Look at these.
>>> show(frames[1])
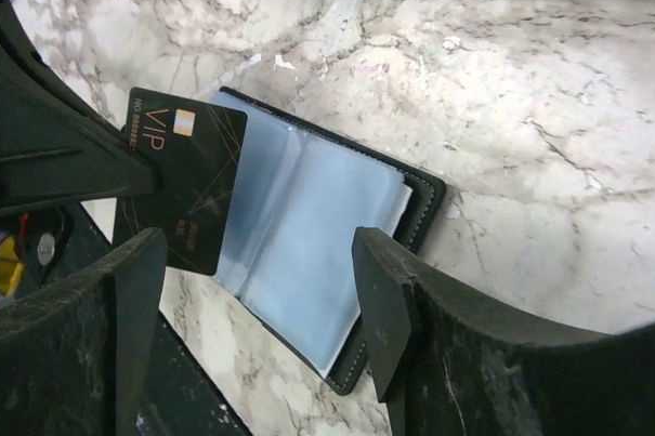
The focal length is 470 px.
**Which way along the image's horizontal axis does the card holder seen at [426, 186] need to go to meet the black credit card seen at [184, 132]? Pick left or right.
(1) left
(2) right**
(1)

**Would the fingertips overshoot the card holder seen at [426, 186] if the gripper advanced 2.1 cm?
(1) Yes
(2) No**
(2)

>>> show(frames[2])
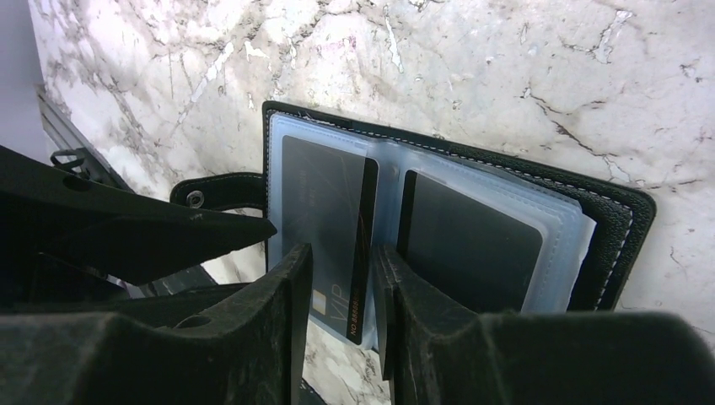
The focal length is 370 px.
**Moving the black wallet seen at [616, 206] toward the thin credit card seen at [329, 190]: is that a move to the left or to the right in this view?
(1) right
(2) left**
(2)

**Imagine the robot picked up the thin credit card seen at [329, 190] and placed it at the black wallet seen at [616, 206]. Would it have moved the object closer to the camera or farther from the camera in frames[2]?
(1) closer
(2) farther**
(1)

